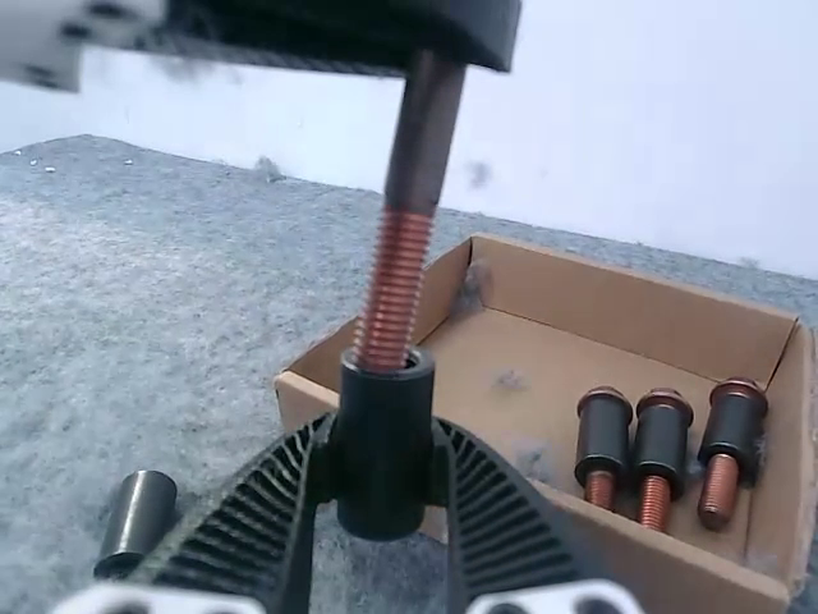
The black sleeve at x=386, y=411 measures 0.8 inches across.
The distance from the cardboard box at x=638, y=315 to the black sleeve at x=386, y=411 is 7.6 inches.
